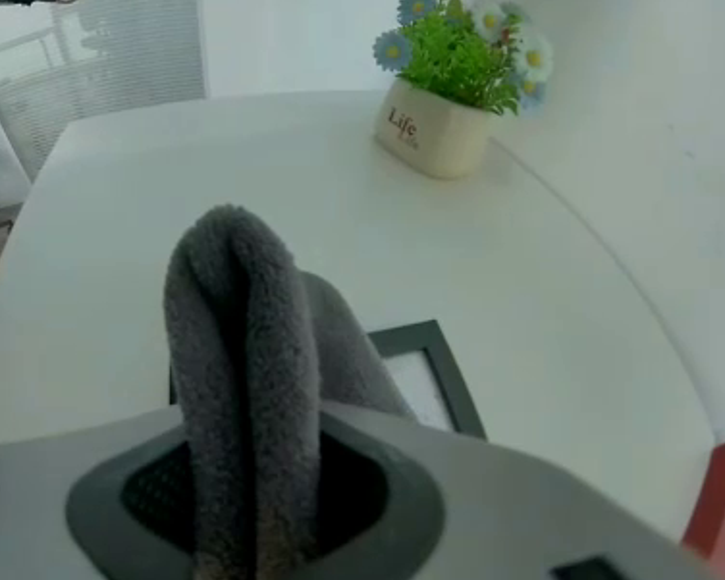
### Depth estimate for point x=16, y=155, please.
26.4 in.

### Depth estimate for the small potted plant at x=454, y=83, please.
9.7 in.

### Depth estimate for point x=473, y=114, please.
10.2 in.

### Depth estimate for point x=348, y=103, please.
15.2 in.

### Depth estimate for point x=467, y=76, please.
9.5 in.

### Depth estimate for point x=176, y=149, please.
9.1 in.

